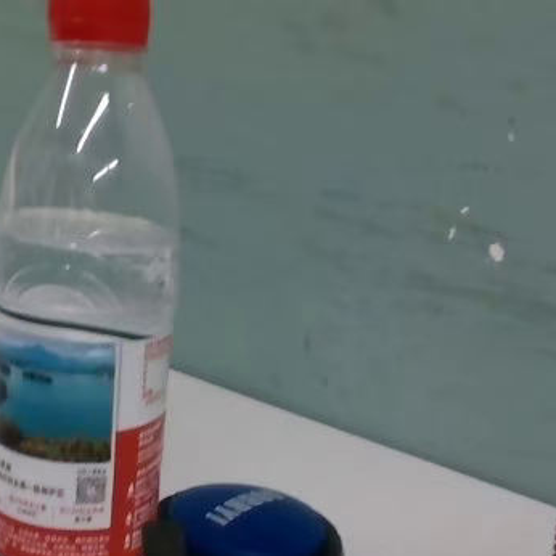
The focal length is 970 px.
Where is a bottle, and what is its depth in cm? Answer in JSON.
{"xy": [84, 269], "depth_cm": 30.4}
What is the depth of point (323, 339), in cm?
60.3
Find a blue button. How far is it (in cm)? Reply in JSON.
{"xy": [248, 529], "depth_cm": 38.1}
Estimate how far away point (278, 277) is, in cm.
61.6
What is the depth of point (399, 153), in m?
0.541
